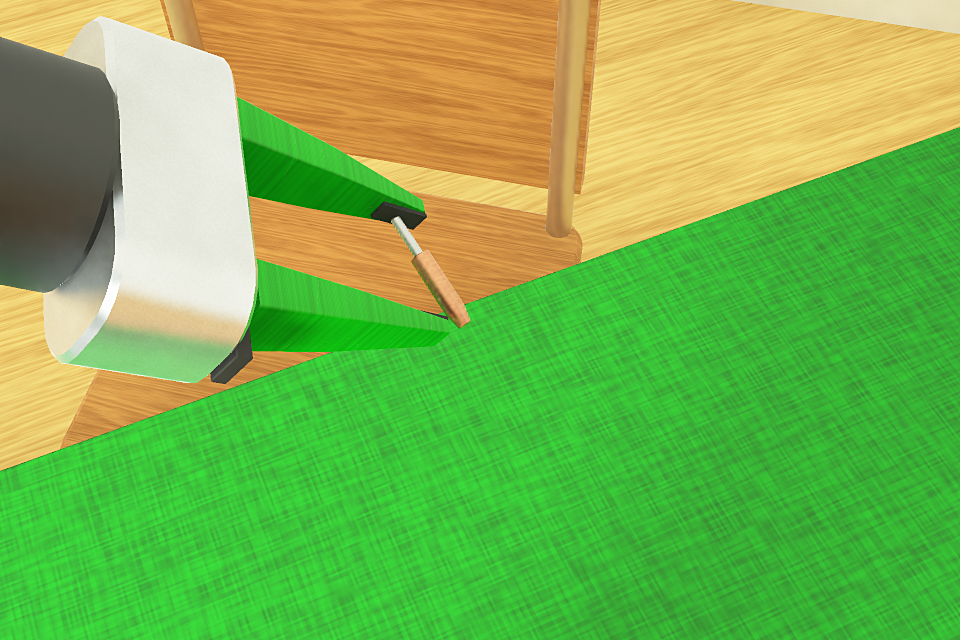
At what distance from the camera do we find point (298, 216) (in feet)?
4.262

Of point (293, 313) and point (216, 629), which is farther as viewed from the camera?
point (216, 629)

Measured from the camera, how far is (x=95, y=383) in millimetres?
1177

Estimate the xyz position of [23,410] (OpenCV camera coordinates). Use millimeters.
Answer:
(-644, 128, 1697)

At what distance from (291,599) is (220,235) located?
30.0cm

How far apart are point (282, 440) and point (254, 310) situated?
297mm

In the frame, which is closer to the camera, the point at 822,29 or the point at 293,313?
the point at 293,313

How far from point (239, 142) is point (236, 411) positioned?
1.027 ft

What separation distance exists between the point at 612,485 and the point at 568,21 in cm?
52.2

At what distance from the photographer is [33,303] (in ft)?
5.924

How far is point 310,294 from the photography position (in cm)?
39.9

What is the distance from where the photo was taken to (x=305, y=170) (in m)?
0.436

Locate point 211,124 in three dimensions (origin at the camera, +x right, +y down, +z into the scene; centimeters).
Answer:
(-8.7, -6.3, 38.9)

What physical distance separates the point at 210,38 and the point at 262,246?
8.77 inches

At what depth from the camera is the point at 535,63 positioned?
1.106 meters

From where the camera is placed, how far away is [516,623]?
23.88 inches

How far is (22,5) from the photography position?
2198mm

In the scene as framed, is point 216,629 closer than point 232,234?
No

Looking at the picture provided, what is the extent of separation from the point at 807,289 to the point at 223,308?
457 millimetres

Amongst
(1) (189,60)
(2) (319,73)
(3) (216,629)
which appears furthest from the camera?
(2) (319,73)

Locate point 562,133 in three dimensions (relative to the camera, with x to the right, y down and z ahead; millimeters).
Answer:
(79, -179, 1152)

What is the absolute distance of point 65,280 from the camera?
0.362 meters

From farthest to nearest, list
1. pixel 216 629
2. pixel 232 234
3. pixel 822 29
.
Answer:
pixel 822 29 > pixel 216 629 > pixel 232 234
